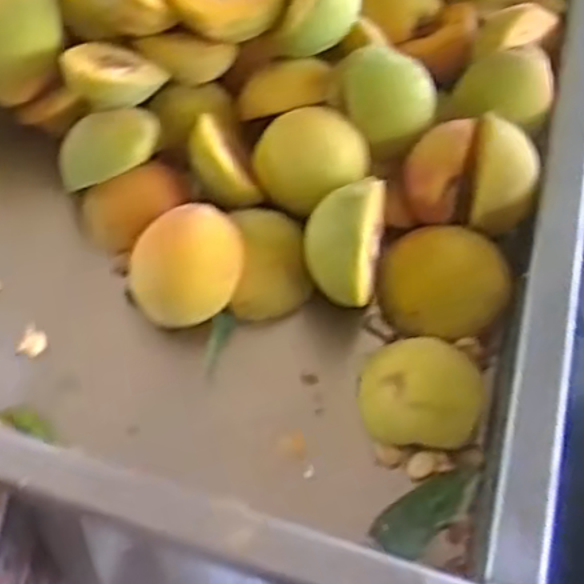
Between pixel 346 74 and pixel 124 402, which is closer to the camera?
pixel 124 402

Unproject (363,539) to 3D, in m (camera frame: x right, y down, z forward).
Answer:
(0.032, 0.113, 0.416)

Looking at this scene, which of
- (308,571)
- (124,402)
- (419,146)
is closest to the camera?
(308,571)

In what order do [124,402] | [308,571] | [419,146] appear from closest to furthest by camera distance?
[308,571], [124,402], [419,146]

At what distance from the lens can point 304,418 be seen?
440 mm

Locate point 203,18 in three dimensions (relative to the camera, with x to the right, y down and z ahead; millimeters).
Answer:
(-48, -149, 461)

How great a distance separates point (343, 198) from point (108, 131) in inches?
5.37

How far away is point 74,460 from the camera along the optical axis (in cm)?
35.8

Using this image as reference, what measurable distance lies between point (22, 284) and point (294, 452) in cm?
17.1

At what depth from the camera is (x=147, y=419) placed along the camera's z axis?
432mm

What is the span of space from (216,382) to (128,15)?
0.204 metres

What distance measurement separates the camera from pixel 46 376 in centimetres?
44.0

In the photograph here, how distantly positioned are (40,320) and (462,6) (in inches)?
12.82

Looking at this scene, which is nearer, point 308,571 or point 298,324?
point 308,571

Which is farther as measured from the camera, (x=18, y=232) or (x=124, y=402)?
(x=18, y=232)

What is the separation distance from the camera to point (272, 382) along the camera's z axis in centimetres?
44.8

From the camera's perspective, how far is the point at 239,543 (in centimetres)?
35.2

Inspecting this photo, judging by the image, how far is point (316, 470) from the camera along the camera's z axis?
433mm

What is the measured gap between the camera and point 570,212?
0.931 meters

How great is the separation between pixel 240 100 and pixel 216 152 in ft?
0.208

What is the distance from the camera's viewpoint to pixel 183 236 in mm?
434

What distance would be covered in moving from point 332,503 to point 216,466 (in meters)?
0.058

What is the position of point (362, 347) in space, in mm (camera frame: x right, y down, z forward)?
(34, 27, 440)
